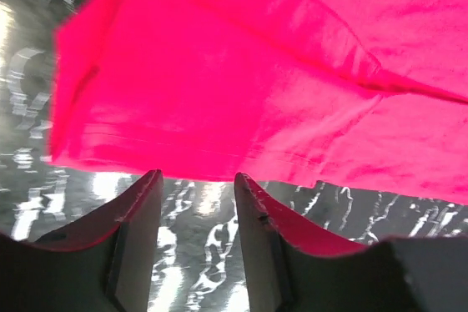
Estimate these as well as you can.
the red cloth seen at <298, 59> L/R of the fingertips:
right
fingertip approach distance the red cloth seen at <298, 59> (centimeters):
11
